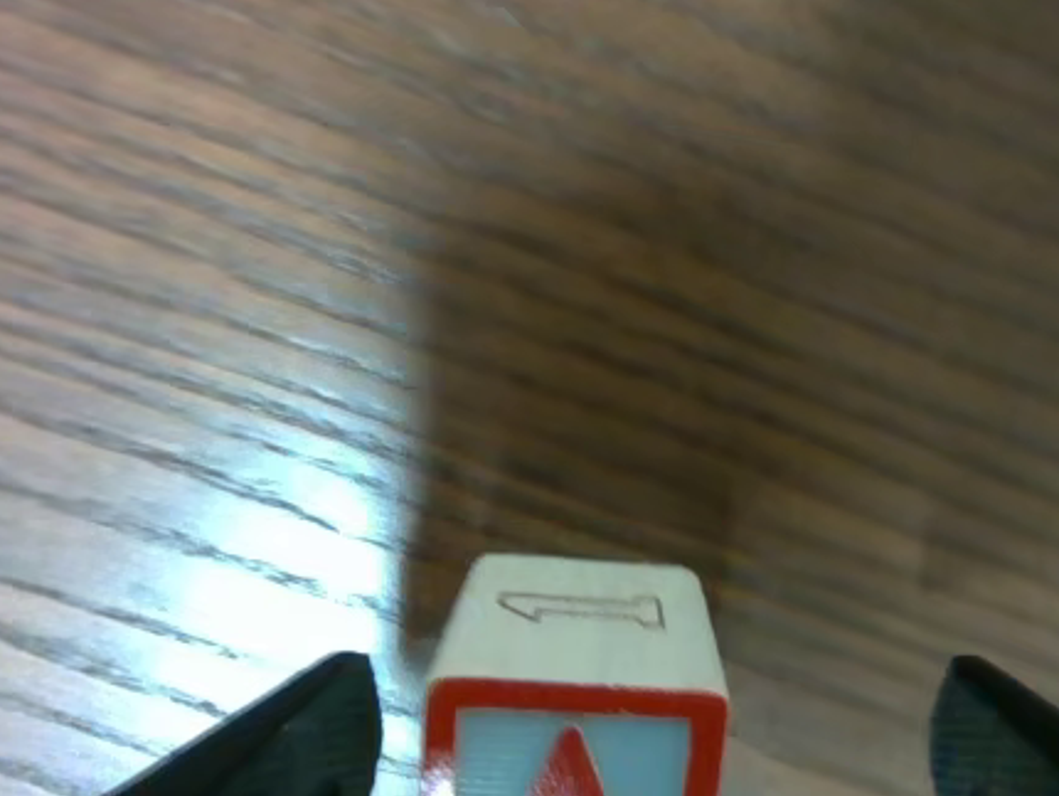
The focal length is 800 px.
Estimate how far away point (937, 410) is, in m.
0.106
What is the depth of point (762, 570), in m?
0.110
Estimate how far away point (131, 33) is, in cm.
9.1
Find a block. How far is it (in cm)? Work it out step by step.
Pixel: (575, 703)
Edges: (427, 704), (727, 704)
Size in pixels = 727 − 427 = 300 px
Actual size ≈ 2.9 cm
Depth = focal length × actual size / size in pixels = 800 × 2.9 / 300 = 7.7 cm
